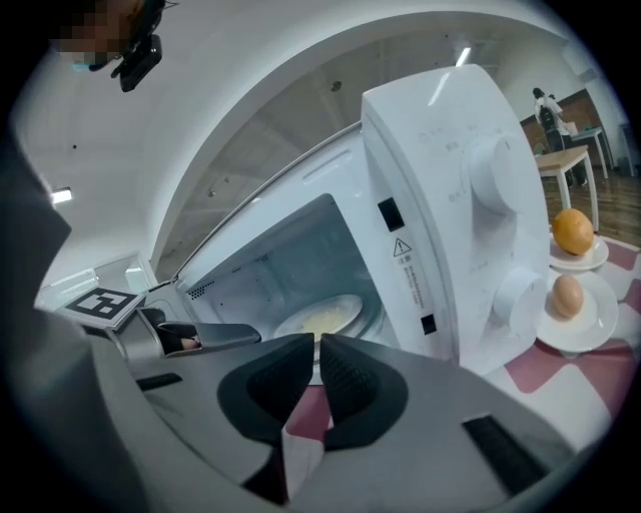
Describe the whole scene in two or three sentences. A wide-angle view from behind a gripper shows a white microwave with its door open and a plate inside. To the right, an egg and a round orange fruit sit on white plates on a pink and white checked cloth. In the background there is a person near some tables in a bright room with white walls.
Can you tell how far point column 369, row 207 is from the camera (centimetres)? 10.0
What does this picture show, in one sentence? A gripper is positioned in front of an open white microwave with a plate inside, next to a table setting with food on plates.
What's the depth of the microwave near column 441, row 191 in this frame (centimetres)? 5.8
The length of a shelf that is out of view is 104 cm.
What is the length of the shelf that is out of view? The shelf is 104 cm long.
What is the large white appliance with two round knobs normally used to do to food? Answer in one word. Heating
Which is farther out, point column 455, row 277 or point column 447, row 350? point column 447, row 350
